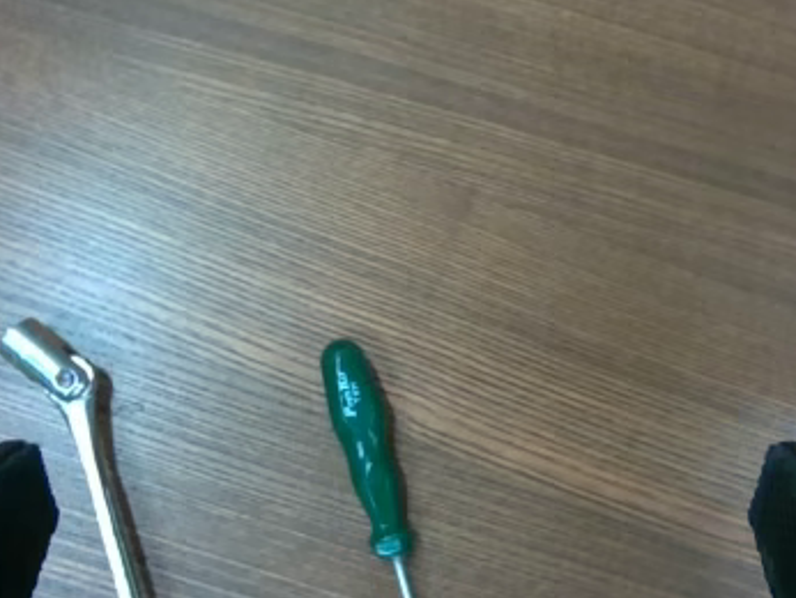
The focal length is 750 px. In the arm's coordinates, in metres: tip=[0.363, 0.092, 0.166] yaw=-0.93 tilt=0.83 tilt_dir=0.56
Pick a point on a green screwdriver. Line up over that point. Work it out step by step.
Green screwdriver: at (353, 392)
Where the gripper would land: (360, 493)
Gap right in the picture: about -0.003 m
Gap up in the picture: about 0.034 m
Picture right, in the arm's axes = (cos(yaw), sin(yaw)) = (cos(-0.93), sin(-0.93)) = (0.598, -0.802)
Picture up, in the arm's axes = (-sin(yaw), cos(yaw)) = (0.802, 0.598)
Move = gap right * picture right + gap up * picture up = -0.003 * (0.598, -0.802) + 0.034 * (0.802, 0.598) = (0.025, 0.023) m
Goal = tip + move = (0.363, 0.092) + (0.025, 0.023) = (0.388, 0.115) m
Distance to move = sqrt(0.025^2 + 0.023^2) = 0.034 m
Lined up to begin with (within 0.02 m)? 0.034 >= 0.02, so no
